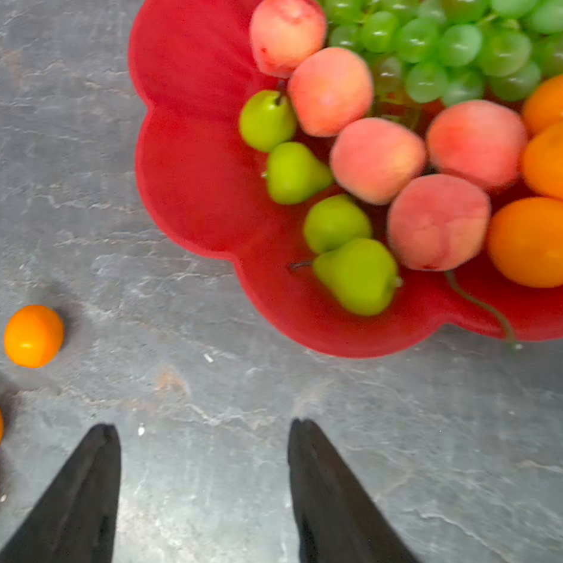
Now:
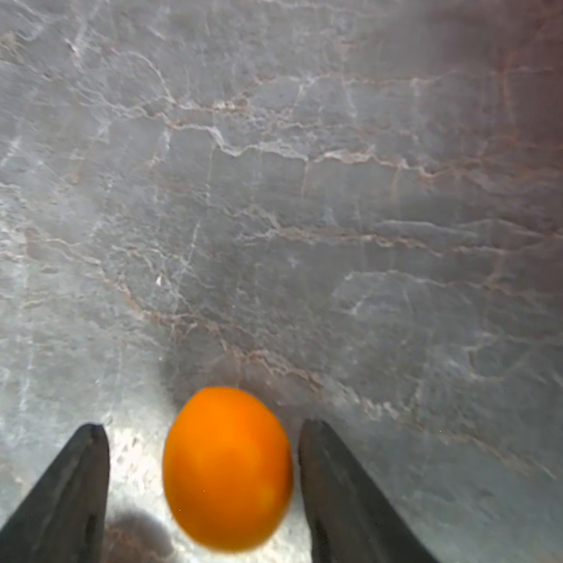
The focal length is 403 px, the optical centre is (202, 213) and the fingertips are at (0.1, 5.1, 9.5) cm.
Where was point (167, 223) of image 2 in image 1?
[27, 240]
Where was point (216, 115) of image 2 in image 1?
[50, 190]
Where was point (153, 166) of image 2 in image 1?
[23, 214]
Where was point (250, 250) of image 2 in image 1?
[60, 249]
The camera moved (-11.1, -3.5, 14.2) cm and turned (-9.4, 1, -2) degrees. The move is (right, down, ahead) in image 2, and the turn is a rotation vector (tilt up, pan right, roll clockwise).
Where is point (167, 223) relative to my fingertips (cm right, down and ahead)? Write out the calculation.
Match in image 1: (27, 240)
Lens distortion: small
Without the rotation = (27, 240) rotated by (9.4, -1, 2) degrees = (18, 167)
Shift in x = 18 - 167 = -149 px
Pixels from centre = 18 - 202 = -184 px
Depth = (focal length · move right - pixels from centre · move ahead) / shift = (403 · (-11.1) - (-184) · 14.2) / (-149) = (-4473.3 - (-2612.8)) / (-149) = -1860.5 / (-149) = 12.5 cm
Right of the camera = (x - centre x) · depth / focal length = (167 - 202) · 12.5 / 403 = -1.1 cm
Down from the camera = (y - centre y) · depth / focal length = (223 - 213) · 12.5 / 403 = 0.3 cm
From the fingertips = (right, down, depth) - fingertips = (-1.1, 0.3, 12.5) - (0.1, 5.1, 9.5) = (-1.2, -4.8, 3.0) cm
Between the fingers? no
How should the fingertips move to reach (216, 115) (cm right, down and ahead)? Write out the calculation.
Match in image 1: (50, 190)
Lens distortion: small
Without the rotation = (50, 190) rotated by (9.4, -1, 2) degrees = (40, 116)
Shift in x = 40 - 216 = -176 px
Pixels from centre = 40 - 202 = -162 px
Depth = (focal length · move right - pixels from centre · move ahead) / shift = (403 · (-11.1) - (-162) · 14.2) / (-176) = (-4473.3 - (-2300.4)) / (-176) = -2172.9 / (-176) = 12.3 cm
Right of the camera ≈ 0.4 cm
Down from the camera ≈ -2.8 cm
From the fingertips = (right, down, depth) - fingertips = (0.4, -2.8, 12.3) - (0.1, 5.1, 9.5) = (0.3, -7.9, 2.8) cm
Between the fingers? no
